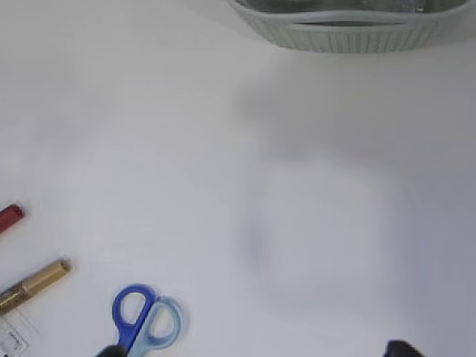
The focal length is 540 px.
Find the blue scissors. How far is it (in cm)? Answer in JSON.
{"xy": [136, 337], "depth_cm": 38.1}
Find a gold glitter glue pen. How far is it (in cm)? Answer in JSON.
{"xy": [43, 279], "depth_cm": 38.9}
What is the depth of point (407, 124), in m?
0.35
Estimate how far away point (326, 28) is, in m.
0.29
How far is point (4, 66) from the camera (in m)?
0.41
